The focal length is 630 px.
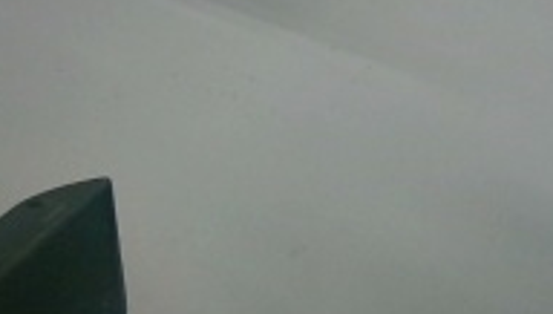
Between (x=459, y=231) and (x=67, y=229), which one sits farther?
(x=459, y=231)

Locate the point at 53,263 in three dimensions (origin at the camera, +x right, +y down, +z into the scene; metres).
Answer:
(-0.026, 0.013, 0.078)

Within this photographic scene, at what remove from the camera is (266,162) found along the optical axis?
0.20 m

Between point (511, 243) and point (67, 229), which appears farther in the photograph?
point (511, 243)

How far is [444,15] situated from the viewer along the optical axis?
0.22 meters

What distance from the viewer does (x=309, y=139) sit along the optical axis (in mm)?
202

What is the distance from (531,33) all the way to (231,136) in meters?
0.11

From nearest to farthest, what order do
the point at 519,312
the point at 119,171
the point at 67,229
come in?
the point at 67,229
the point at 519,312
the point at 119,171

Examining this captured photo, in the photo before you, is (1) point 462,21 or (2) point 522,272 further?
(1) point 462,21

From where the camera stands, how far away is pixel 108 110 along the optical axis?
0.23 metres

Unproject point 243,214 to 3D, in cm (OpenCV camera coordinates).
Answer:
(-0.9, 1.7, 19.2)

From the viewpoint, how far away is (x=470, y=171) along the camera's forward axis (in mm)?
183

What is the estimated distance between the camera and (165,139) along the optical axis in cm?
21.3

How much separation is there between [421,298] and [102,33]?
0.16 metres

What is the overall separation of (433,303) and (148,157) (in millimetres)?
103

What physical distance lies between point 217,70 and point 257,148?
38mm

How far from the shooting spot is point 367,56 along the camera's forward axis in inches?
8.50

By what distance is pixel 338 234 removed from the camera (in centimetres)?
18.2

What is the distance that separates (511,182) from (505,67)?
4.5 centimetres

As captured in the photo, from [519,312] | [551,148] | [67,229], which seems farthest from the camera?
[551,148]

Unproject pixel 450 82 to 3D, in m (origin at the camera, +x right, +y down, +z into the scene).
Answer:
(0.058, -0.025, 0.203)

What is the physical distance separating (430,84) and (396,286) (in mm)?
71

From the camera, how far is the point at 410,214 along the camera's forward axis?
180 mm
